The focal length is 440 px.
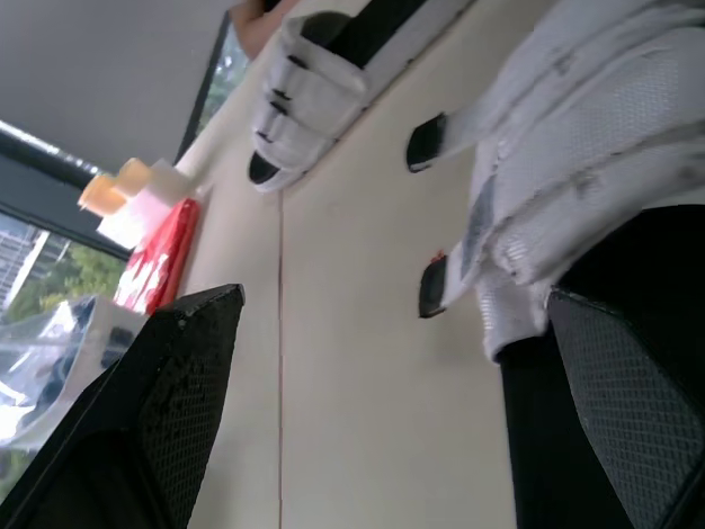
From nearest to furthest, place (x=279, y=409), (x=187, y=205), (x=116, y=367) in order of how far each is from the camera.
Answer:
1. (x=116, y=367)
2. (x=279, y=409)
3. (x=187, y=205)

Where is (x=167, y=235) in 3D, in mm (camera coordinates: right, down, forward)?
(-208, -32, 496)

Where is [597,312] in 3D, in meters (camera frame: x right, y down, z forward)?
(0.042, 0.008, 0.076)

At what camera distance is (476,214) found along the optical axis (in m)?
0.118

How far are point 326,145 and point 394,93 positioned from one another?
0.190ft

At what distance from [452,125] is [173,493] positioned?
0.458ft

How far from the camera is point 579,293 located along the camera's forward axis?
105 mm

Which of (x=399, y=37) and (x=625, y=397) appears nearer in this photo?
(x=625, y=397)

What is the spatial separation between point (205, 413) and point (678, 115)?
100 millimetres

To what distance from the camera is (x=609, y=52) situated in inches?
3.92

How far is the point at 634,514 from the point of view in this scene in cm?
6.7

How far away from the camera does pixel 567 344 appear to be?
9.0 centimetres

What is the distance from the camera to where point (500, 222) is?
0.105 m

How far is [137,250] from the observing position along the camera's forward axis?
1.932 feet

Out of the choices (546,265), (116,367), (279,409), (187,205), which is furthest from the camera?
(187,205)

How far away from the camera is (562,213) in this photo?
0.309 ft

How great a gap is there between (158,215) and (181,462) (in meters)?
0.562

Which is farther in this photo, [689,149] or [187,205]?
[187,205]

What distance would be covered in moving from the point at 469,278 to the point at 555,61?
0.197 feet

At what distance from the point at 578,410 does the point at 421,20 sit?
0.739 feet

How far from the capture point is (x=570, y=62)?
10.8 centimetres

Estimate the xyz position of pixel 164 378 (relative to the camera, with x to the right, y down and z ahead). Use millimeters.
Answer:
(-26, 16, 62)
